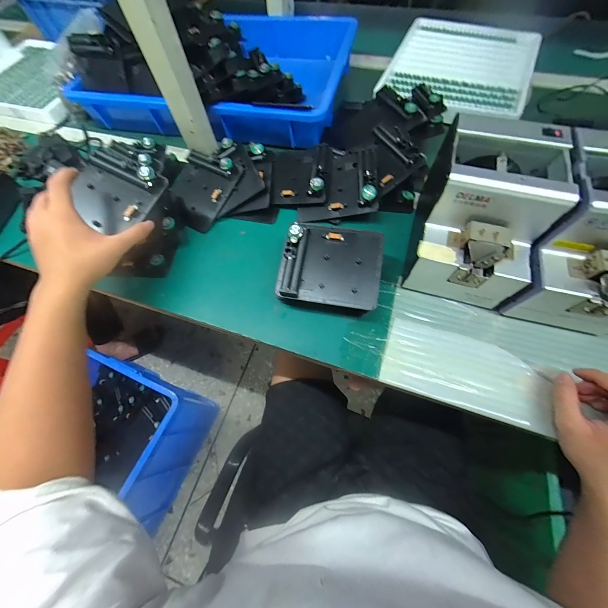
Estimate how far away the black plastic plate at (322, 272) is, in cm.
34.6
